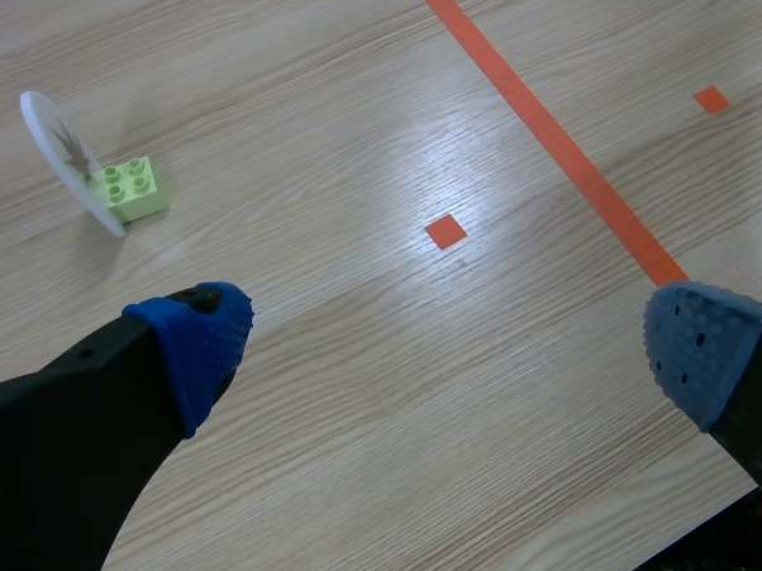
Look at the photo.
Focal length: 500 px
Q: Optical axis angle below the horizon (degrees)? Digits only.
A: 68
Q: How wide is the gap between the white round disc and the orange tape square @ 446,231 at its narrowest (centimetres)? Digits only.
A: 18.5
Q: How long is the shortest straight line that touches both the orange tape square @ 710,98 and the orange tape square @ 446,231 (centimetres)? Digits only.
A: 19.3
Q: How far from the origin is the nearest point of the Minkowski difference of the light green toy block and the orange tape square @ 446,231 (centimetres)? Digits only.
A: 17.4
